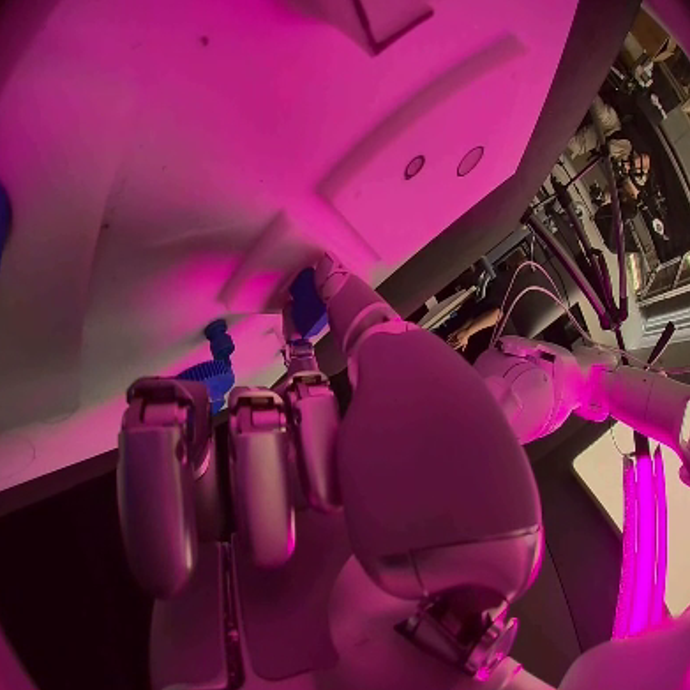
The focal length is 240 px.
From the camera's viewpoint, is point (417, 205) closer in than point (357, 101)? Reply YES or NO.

NO

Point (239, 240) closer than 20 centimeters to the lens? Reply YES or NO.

YES

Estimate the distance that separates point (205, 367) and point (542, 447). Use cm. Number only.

321.1

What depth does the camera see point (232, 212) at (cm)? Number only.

7.7

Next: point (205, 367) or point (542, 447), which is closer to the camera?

point (205, 367)

